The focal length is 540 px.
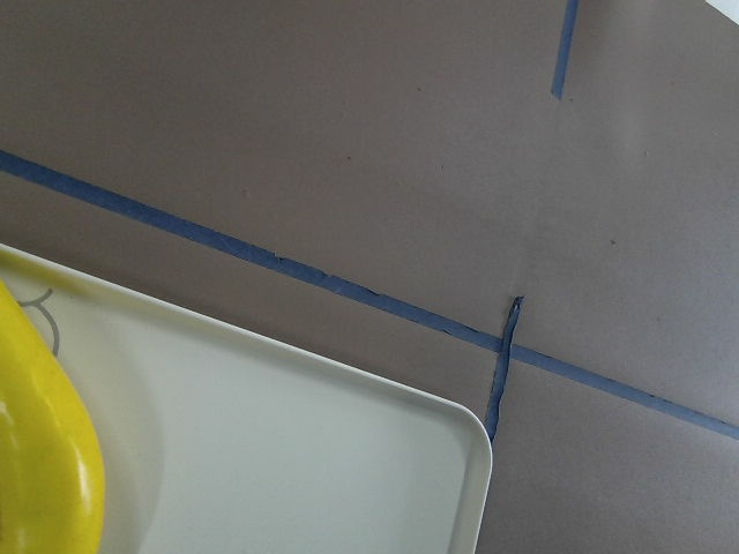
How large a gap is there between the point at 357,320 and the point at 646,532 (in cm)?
26.8

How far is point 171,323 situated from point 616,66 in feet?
1.351

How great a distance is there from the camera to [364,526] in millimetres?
307

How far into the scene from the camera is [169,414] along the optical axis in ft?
0.912

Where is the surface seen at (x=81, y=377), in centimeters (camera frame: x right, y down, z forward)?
(-14.3, 4.9, 26.6)

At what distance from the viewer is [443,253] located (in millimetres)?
359

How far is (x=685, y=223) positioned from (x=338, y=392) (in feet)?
1.117

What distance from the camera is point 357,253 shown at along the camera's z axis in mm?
335

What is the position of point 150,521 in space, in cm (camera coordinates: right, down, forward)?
(-10.9, 12.0, 26.7)

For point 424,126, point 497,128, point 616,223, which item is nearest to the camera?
point 424,126

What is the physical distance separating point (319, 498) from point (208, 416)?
7.7cm

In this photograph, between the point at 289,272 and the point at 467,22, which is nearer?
the point at 289,272

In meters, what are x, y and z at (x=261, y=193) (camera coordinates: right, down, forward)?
(-0.064, -0.051, 0.318)

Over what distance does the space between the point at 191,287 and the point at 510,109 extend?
0.266 m

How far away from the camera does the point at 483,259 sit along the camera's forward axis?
1.216 feet

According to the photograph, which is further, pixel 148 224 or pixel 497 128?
pixel 497 128

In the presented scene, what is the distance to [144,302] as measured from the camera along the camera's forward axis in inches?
10.91

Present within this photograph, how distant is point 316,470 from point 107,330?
135mm

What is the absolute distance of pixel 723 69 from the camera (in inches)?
20.24

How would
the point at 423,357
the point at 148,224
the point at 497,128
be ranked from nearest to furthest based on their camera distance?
the point at 148,224
the point at 423,357
the point at 497,128

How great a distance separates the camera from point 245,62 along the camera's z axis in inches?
12.86

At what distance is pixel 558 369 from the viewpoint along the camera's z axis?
1.248 ft
